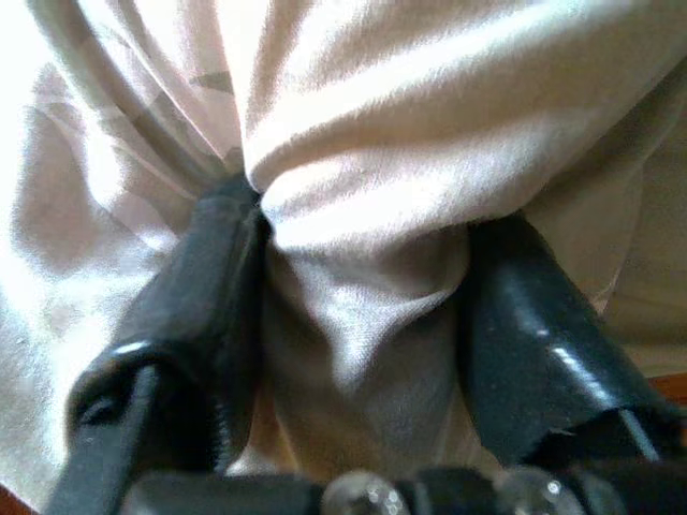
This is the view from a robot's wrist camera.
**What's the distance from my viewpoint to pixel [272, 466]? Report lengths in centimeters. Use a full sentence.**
Relative to the camera, pixel [272, 466] sits at a depth of 7.1 cm.

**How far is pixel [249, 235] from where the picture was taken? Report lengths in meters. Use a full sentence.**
In this image, the depth of pixel [249, 235] is roughly 0.063 m.

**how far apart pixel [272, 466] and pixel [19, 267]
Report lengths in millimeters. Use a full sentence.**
The vector from pixel [272, 466] to pixel [19, 267] has a length of 58 mm.

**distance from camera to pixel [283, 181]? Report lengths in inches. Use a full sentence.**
Pixel [283, 181] lies at roughly 2.5 in from the camera.

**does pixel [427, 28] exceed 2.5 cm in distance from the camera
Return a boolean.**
true

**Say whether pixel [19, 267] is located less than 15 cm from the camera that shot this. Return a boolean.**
true

